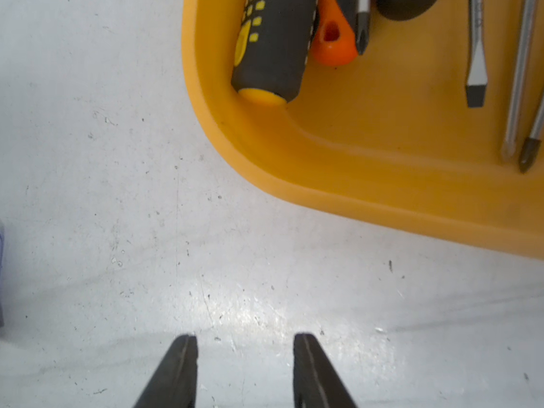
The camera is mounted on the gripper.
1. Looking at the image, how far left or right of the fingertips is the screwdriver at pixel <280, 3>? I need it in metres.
0.011 m right
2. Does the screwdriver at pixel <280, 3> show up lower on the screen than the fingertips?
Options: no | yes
no
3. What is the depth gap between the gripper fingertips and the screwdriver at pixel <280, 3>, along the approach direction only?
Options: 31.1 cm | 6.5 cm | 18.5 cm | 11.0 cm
6.5 cm
